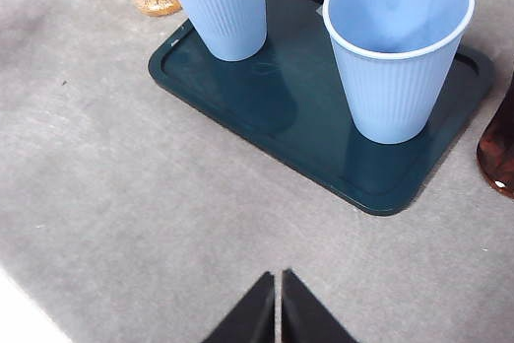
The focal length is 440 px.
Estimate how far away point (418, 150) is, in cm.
32.7
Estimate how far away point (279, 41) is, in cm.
39.8
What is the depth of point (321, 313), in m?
0.10
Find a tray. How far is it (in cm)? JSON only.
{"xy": [280, 97], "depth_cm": 37.0}
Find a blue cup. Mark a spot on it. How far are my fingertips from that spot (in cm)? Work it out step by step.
Where the fingertips would meet: at (279, 285), depth ≈ 12.3 cm
Blue cup: at (398, 12), depth ≈ 30.1 cm
Ahead = object depth - fingertip depth = 30.1 - 12.3 = 17.8 cm
Right of the fingertips ≈ 8.2 cm
Down from the fingertips ≈ -14.2 cm
Straight-line distance = √(ahead² + right² + down²) = √(17.8² + 8.2² + (-14.2)²) = 24.2 cm
